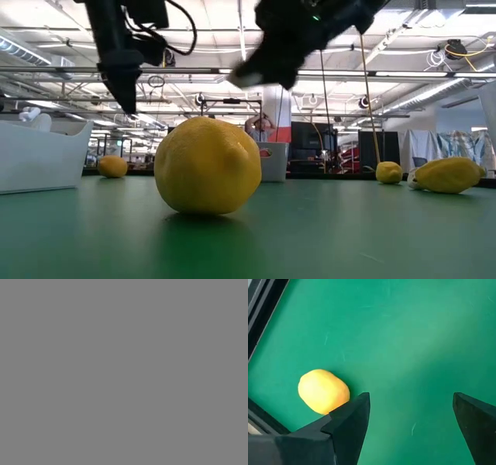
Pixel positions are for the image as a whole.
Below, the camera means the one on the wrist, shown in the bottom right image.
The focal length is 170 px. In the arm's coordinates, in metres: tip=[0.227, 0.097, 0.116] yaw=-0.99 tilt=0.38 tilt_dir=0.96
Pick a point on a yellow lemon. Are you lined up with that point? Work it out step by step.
Yellow lemon: at (323, 391)
Spot straight below the gripper: (417, 387)
Gap right in the image: about -0.116 m
Gap up in the image: about -0.003 m
Image right, in the arm's axes = (cos(yaw), sin(yaw)) = (cos(-0.99), sin(-0.99)) = (0.549, -0.836)
Image up, in the arm's axes = (-sin(yaw), cos(yaw)) = (0.836, 0.549)
Move = gap right * image right + gap up * image up = -0.116 * (0.549, -0.836) + (-0.003) * (0.836, 0.549) = (-0.066, 0.095) m
Goal = tip + move = (0.227, 0.097) + (-0.066, 0.095) = (0.161, 0.192) m
Length of the move = sqrt((-0.066)^2 + 0.095^2) = 0.116 m
Lined up (within 0.02 m)? 0.116 >= 0.02, so no
